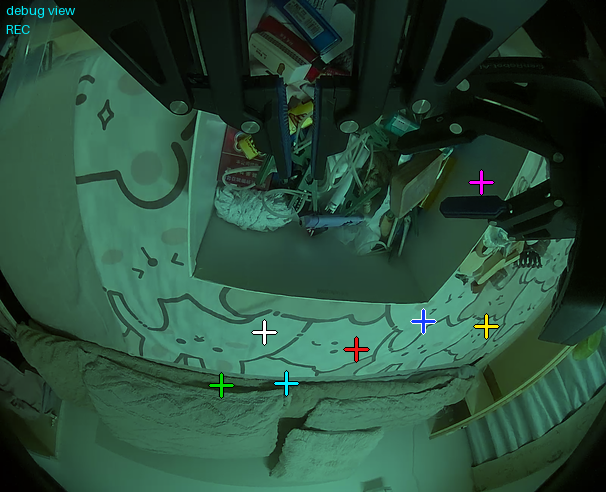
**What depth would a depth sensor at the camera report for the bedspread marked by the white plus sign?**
43.2 centimeters

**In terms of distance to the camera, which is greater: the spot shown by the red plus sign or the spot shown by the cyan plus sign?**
The spot shown by the cyan plus sign

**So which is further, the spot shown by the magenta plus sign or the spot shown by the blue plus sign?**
The spot shown by the blue plus sign

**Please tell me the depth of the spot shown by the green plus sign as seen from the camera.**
55.4 centimeters

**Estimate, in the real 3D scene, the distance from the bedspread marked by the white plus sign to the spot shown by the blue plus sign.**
37.7 centimeters

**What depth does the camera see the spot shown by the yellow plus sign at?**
59.7 centimeters

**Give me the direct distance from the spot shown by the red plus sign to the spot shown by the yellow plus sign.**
54.7 centimeters

